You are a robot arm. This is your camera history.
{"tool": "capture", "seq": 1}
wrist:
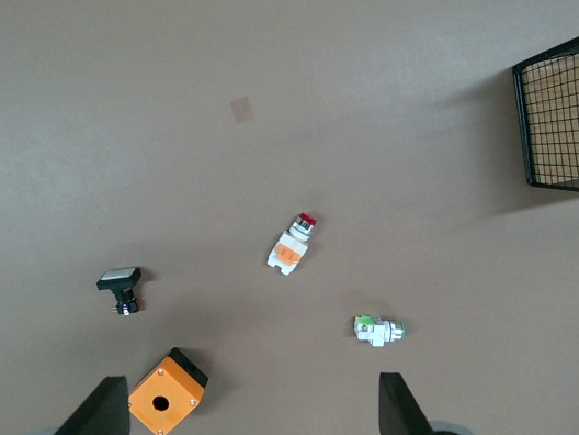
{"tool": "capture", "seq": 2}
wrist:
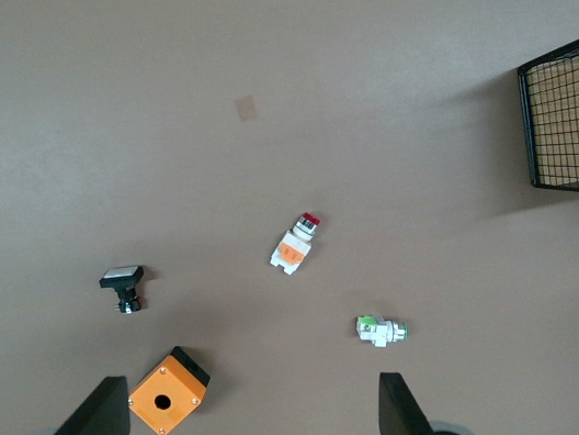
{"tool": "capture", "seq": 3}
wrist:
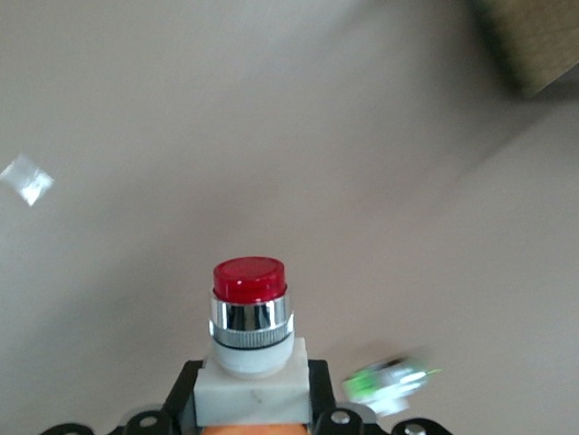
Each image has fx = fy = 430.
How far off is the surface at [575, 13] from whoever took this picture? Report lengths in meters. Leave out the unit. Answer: 0.295
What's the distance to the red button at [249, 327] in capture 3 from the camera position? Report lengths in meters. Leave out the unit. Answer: 0.137
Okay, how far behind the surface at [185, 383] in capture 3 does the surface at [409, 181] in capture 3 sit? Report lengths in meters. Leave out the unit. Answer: 0.227
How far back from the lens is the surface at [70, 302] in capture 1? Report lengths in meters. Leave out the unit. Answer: 0.604
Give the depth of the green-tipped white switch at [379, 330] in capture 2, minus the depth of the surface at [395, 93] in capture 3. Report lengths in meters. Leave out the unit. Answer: 0.219
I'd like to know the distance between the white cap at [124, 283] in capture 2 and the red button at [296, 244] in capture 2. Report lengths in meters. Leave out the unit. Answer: 0.238
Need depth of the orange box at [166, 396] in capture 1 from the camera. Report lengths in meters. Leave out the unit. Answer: 0.551
